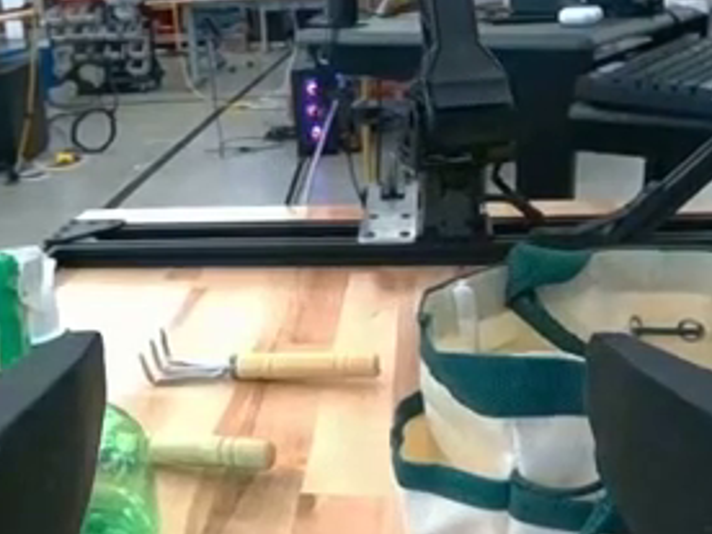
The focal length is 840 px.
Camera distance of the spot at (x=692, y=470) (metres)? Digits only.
0.089
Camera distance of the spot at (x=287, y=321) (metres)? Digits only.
0.644
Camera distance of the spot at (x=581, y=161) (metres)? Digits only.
1.049
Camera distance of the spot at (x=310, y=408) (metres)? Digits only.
0.524
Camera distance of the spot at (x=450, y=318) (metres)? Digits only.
0.326
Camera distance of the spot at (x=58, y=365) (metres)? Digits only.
0.091
